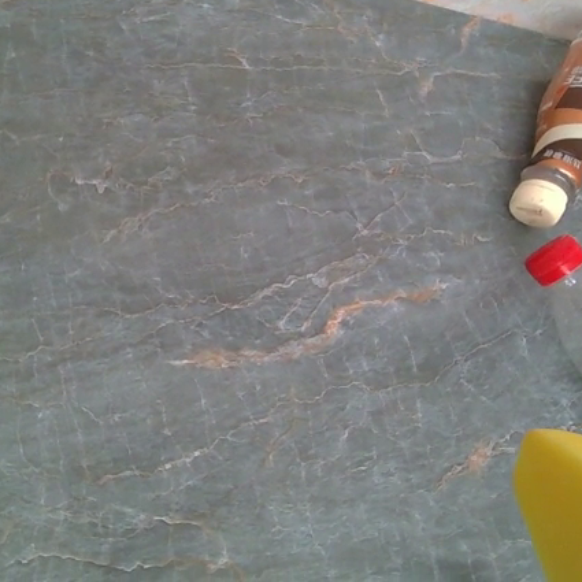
Would tapping the red cap near column 562, row 256 from the left move it closer to the middle of the image?
no
Taking max over x of the image's centre point and the red cap near column 562, row 256, which would be picked, the centre or the object?
the object
